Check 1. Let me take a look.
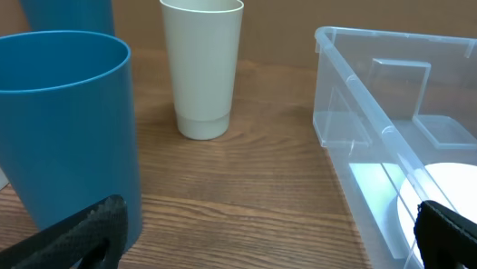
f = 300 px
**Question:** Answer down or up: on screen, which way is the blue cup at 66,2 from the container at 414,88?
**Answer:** Up

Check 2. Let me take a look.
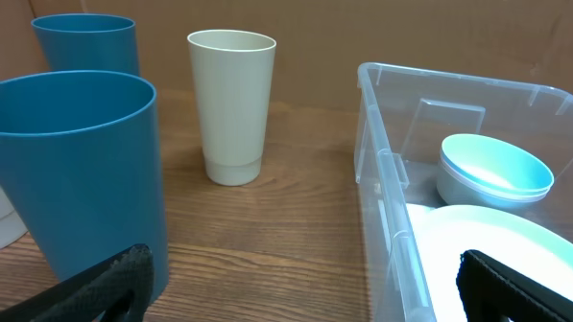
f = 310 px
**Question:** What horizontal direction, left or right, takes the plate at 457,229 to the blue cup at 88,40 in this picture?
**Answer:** Left

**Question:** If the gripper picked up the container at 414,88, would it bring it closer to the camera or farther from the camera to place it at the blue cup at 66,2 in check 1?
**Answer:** Closer

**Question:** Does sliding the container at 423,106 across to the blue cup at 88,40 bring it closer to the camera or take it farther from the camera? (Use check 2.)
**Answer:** Closer

